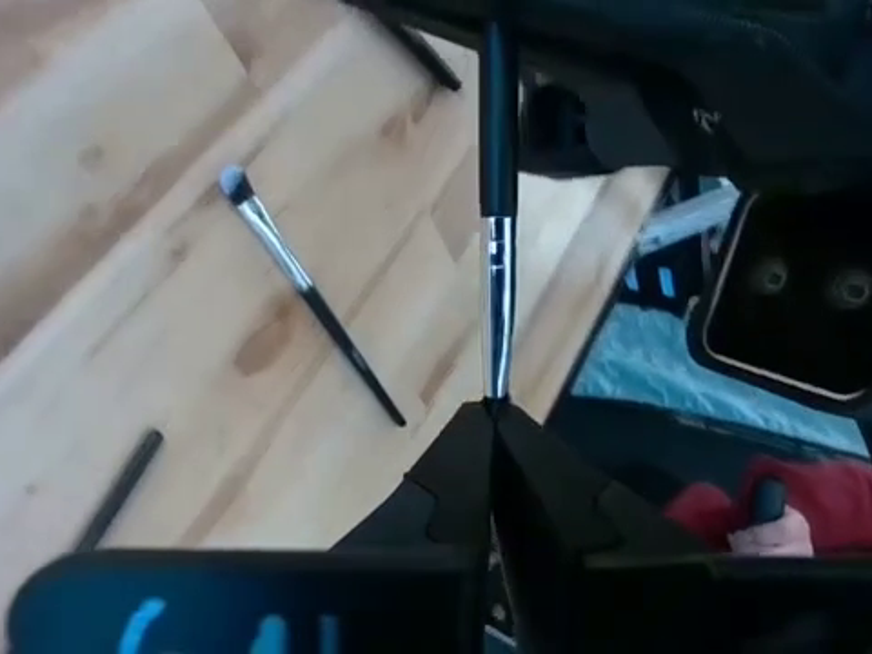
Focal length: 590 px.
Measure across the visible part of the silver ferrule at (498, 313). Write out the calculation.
Physical size ~ 3.2 cm
Endpoints: (498, 217), (498, 398)
Size in the image = 398 - 217 = 181 px
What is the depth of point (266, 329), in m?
0.221
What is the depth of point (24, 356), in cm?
15.9
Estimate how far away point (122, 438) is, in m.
0.187
